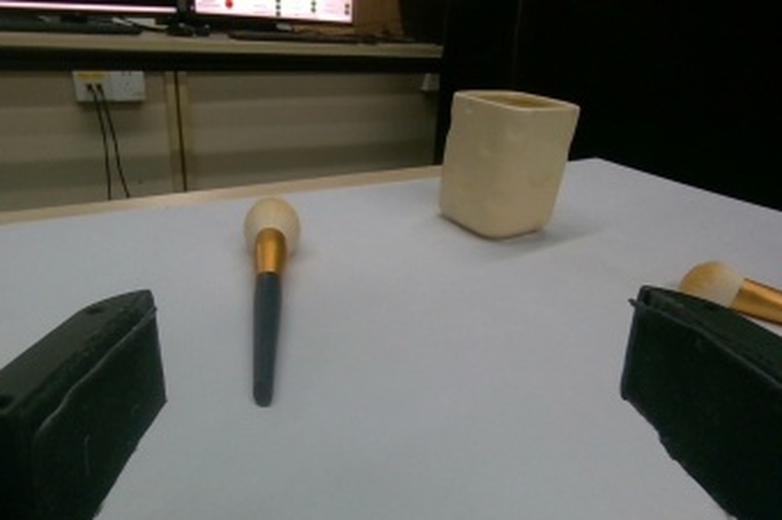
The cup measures 98mm across.
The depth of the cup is 376mm.
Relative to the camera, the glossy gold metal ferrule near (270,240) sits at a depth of 332mm.
